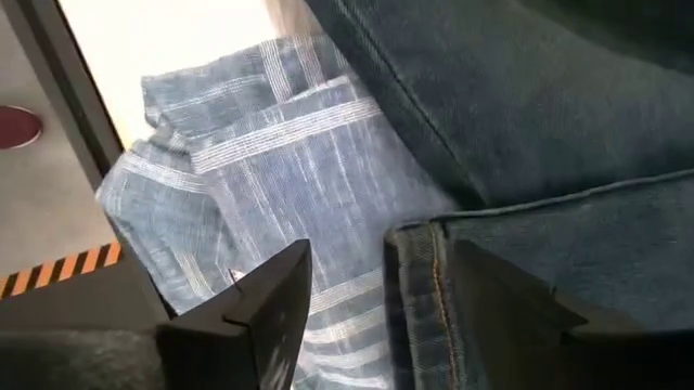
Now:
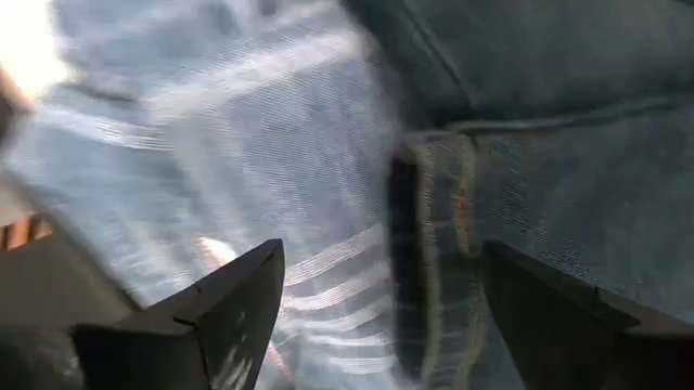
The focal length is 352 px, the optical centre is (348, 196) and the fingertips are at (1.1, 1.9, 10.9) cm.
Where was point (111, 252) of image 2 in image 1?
[161, 277]
